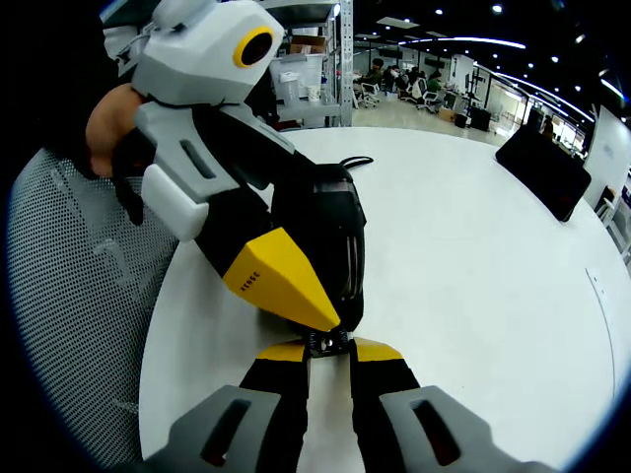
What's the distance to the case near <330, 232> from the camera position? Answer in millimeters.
88
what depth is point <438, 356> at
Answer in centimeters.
11.0
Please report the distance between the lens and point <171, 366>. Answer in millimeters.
105
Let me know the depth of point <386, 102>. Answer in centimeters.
382.1
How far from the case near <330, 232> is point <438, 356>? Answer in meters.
0.112
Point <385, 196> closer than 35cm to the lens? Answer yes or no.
yes
